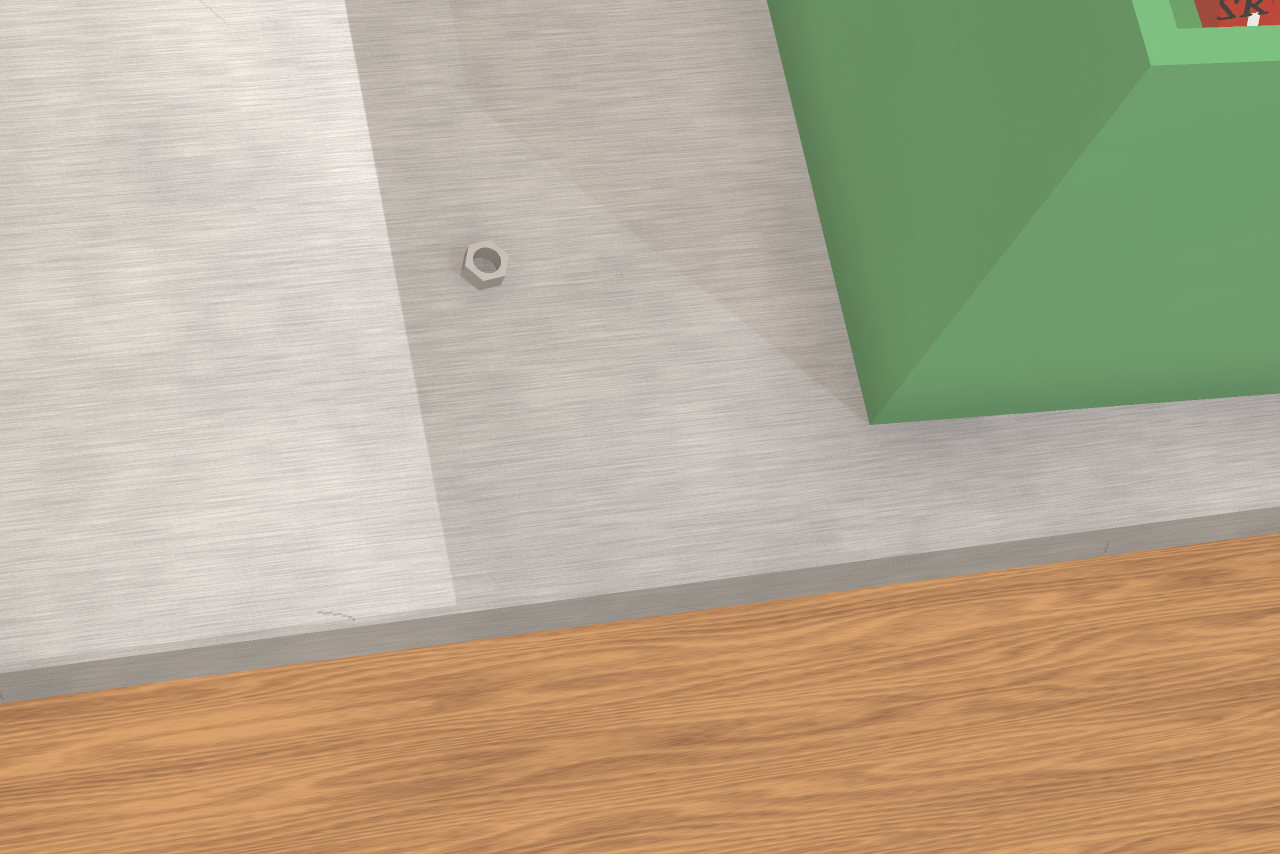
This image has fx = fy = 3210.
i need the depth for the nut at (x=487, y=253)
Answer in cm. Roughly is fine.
99 centimeters
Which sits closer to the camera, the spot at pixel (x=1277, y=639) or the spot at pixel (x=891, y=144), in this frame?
The spot at pixel (x=891, y=144)
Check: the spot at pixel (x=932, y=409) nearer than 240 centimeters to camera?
Yes
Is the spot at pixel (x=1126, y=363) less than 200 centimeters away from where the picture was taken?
Yes
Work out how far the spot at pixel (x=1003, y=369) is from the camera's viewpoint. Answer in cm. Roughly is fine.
99 centimeters
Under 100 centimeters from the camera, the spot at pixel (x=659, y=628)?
No
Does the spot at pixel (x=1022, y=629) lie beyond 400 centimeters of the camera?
No
